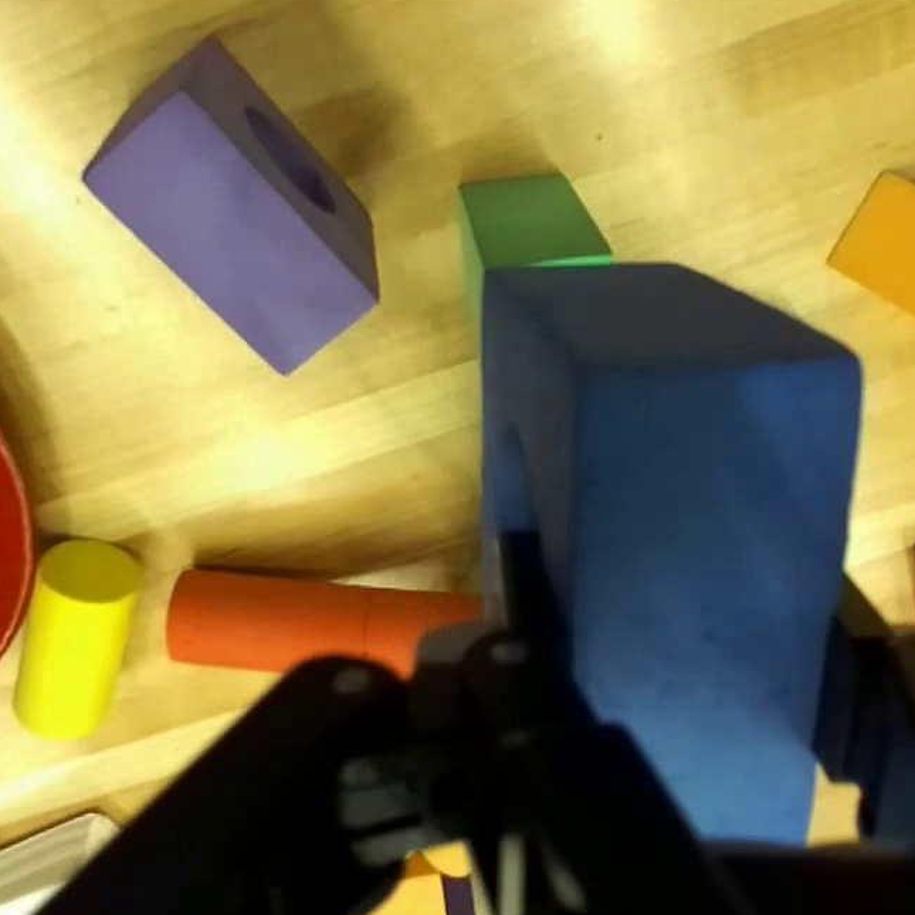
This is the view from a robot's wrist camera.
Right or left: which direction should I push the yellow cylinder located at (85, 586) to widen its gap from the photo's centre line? left
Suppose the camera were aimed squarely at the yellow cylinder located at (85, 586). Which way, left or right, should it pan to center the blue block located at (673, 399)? right
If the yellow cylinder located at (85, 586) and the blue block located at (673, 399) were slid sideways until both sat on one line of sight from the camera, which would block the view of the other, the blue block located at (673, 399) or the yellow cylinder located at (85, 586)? the blue block
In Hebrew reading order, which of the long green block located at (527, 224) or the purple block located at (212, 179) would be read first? the long green block
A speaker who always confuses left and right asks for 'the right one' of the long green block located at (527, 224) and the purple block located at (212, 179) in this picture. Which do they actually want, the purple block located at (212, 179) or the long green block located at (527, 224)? the purple block
